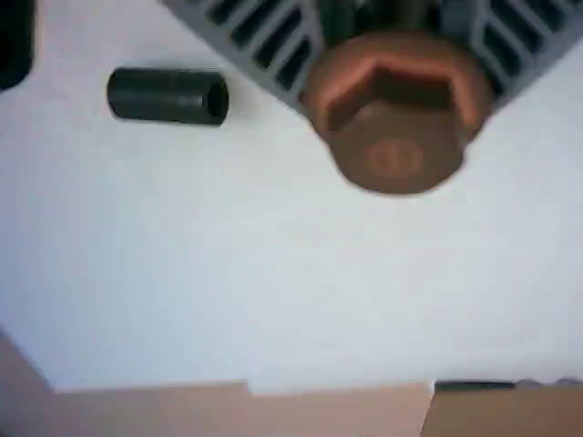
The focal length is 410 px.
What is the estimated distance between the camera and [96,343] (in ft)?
0.698

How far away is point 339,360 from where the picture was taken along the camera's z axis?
0.250 m

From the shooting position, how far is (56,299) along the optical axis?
0.217 m

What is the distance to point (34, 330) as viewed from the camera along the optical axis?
8.11 inches
